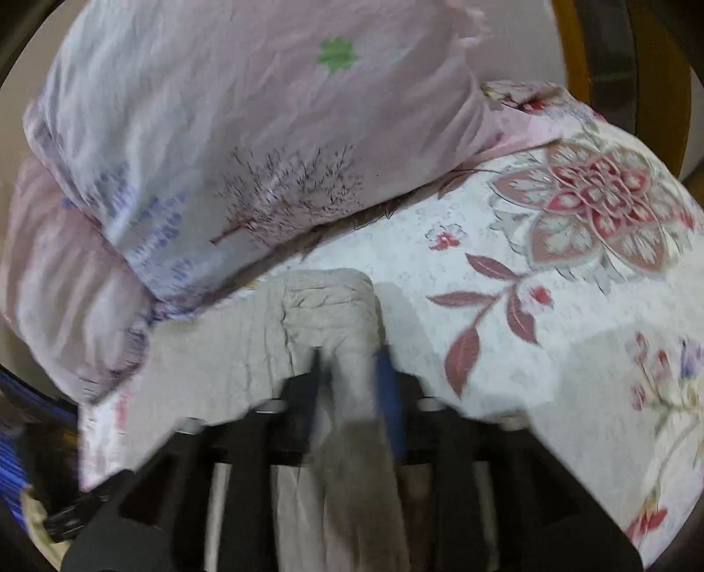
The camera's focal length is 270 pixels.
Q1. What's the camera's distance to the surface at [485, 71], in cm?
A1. Roughly 21.3 cm from the viewpoint.

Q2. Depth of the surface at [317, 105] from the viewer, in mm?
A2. I'd say 142 mm.

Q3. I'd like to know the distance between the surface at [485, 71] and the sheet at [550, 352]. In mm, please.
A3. Close to 306 mm.

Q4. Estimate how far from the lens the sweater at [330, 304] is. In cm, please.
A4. It's 15.2 cm away.

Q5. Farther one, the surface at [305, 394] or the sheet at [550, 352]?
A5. The sheet at [550, 352] is further away.

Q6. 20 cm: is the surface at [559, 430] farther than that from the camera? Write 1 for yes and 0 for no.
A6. 0

